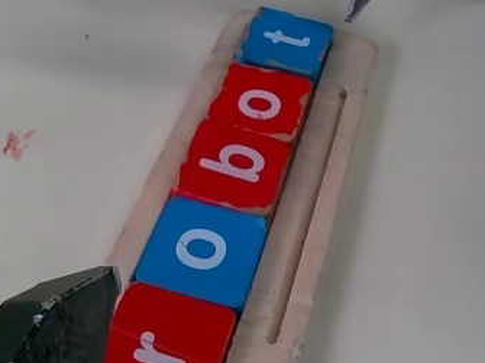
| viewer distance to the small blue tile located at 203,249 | 16.1 centimetres. |
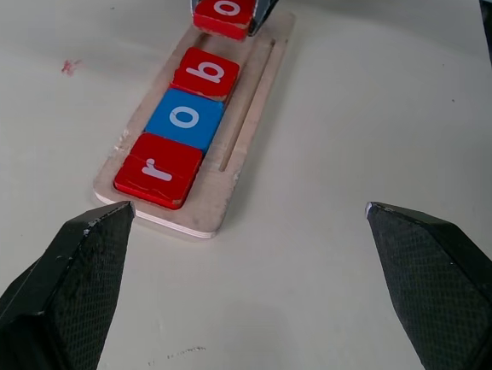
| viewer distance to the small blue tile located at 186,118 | 16.2 centimetres. |
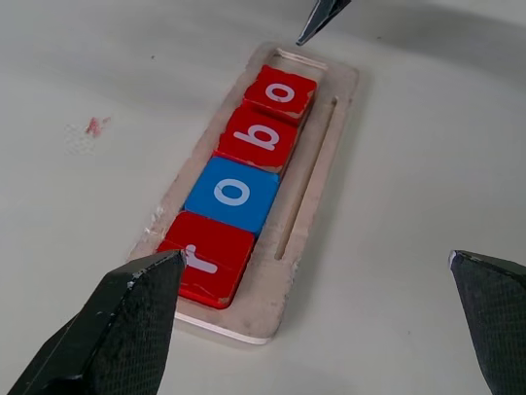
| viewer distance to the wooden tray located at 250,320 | 13.1 centimetres. |
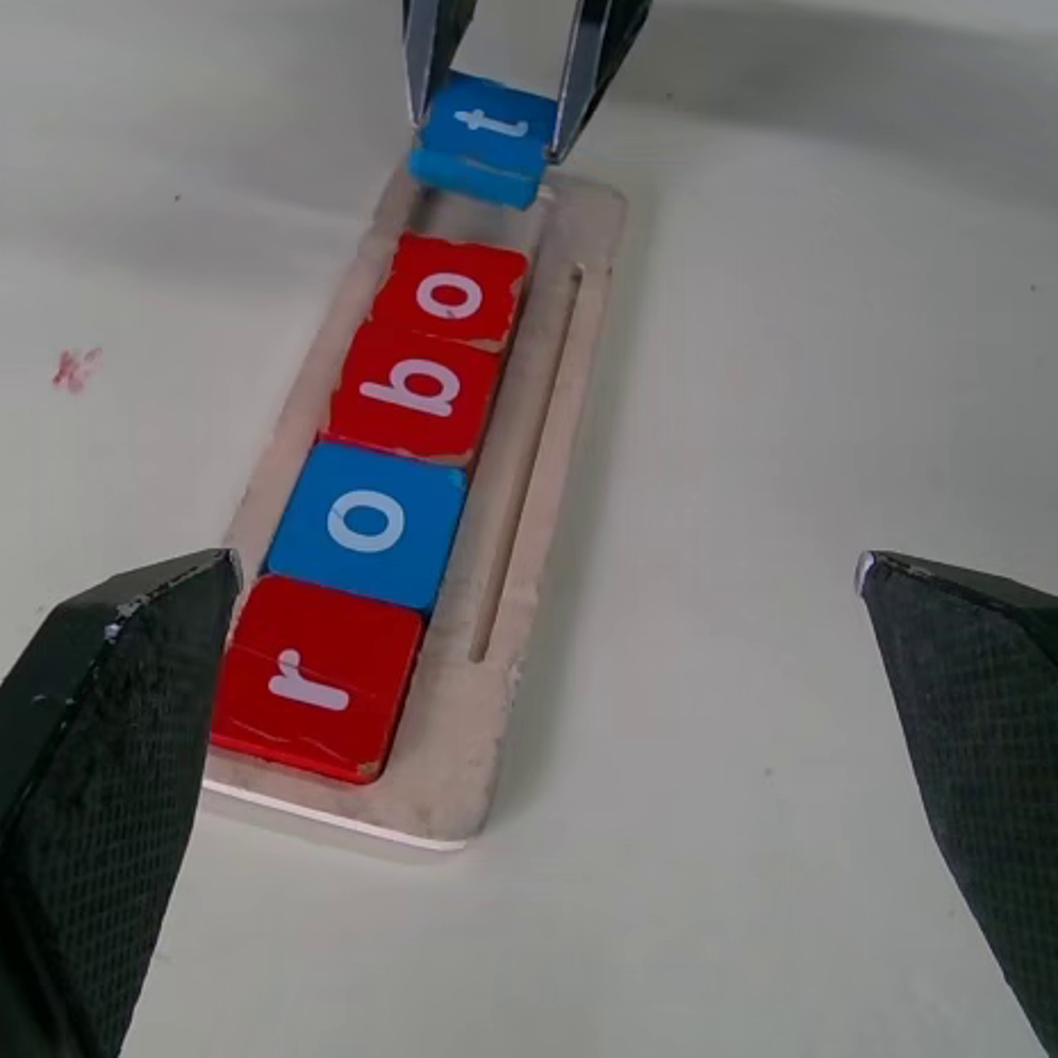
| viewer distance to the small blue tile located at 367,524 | 16.5 centimetres. |
